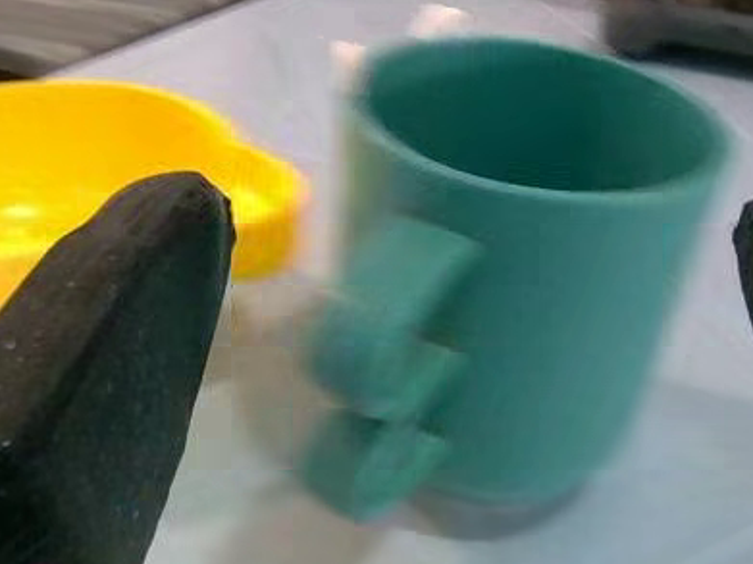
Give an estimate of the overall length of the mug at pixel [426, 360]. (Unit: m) 0.113 m.
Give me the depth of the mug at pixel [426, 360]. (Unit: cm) 14.6 cm.
